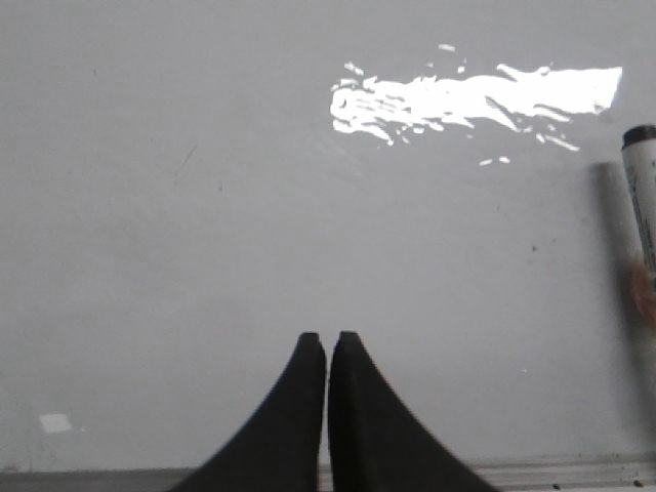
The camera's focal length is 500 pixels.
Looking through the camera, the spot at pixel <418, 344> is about 8 inches away.
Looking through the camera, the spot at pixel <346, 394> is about 3 inches away.
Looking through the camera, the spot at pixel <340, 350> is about 4 inches away.
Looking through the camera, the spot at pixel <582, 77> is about 9 inches away.
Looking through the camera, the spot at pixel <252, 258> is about 9 inches away.
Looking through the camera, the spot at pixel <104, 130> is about 9 inches away.
